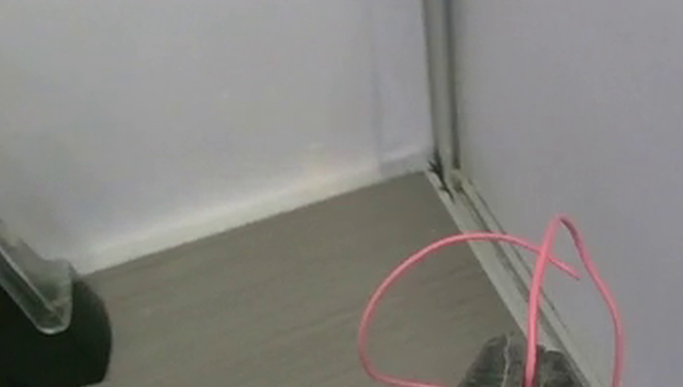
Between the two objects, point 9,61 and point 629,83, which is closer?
point 629,83

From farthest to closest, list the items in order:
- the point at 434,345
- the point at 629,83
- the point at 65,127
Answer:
the point at 65,127 > the point at 434,345 > the point at 629,83

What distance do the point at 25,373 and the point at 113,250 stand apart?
0.156 metres

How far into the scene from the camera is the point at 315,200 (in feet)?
2.870

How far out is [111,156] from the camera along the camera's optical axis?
81.1 cm

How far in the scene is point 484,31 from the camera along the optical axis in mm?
728

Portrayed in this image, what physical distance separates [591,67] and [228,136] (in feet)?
1.233

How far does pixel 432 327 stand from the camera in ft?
2.426

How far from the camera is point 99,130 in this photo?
79.3 cm

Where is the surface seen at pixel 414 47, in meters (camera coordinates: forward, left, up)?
(0.829, -0.070, 0.135)

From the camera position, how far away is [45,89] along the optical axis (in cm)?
75.6

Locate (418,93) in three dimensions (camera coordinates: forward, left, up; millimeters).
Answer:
(865, -77, 97)

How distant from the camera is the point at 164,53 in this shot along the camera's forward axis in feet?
2.511

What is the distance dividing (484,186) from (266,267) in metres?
0.215

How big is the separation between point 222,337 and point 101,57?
24.3cm

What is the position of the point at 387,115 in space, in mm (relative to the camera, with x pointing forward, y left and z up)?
(871, -48, 75)

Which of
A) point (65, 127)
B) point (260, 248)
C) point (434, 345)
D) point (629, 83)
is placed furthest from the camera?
point (260, 248)

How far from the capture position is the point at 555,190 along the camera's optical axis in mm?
674

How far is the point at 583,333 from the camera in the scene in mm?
683

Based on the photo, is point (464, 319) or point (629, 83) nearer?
point (629, 83)

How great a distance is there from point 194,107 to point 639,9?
1.408ft

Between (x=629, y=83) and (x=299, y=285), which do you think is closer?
(x=629, y=83)

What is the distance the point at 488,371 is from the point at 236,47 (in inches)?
26.78
